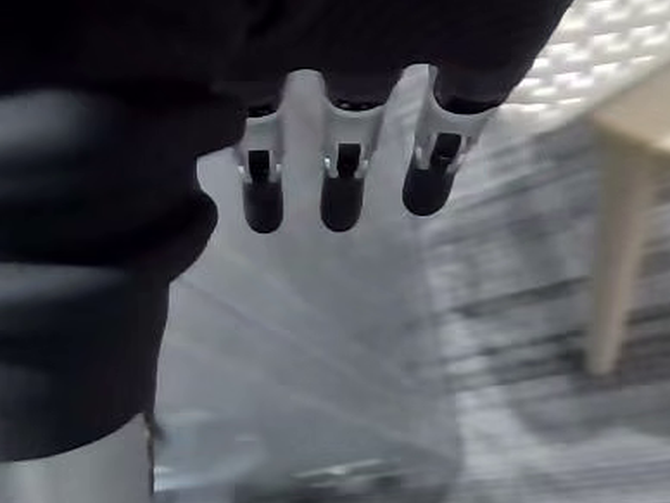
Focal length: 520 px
Taking depth into account, the spot at pixel (544,490) and the spot at pixel (489,279) are 245 mm apart.
Taking depth into account, the spot at pixel (511,477) and the spot at pixel (147,438) are 573 mm apart.
Taking depth into account, the spot at pixel (118,381) and the spot at pixel (410,310) are 626 mm apart.
Ranking the spot at pixel (147,438) and the spot at pixel (511,477) by depth, the farther comes out as the spot at pixel (511,477).
The range from the camera to the spot at pixel (544,490) is 542 mm.
